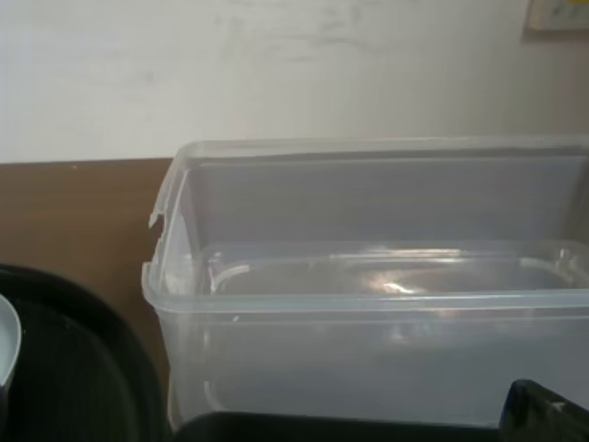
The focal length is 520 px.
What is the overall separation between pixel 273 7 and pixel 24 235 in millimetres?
337

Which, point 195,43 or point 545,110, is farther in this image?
point 545,110

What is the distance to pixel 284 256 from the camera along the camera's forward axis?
439mm

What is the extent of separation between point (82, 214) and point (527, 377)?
40.5 cm

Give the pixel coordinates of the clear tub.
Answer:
(463, 295)

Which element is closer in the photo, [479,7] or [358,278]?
[358,278]

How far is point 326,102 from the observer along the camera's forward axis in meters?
0.59

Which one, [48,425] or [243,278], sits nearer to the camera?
[48,425]

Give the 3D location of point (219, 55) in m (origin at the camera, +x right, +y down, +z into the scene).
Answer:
(-0.082, -0.181, 0.556)

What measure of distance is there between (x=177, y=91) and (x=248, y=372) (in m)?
0.39

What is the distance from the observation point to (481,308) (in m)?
0.25

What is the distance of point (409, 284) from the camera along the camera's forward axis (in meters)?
0.41

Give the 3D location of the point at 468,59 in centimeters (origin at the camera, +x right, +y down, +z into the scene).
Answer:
(18.9, -17.6, 57.9)

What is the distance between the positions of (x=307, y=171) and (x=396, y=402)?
0.613 ft

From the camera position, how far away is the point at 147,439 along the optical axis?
27.6 cm

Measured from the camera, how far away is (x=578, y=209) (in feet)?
1.42

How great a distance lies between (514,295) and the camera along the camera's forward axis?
9.87 inches

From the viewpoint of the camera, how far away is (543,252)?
0.45m
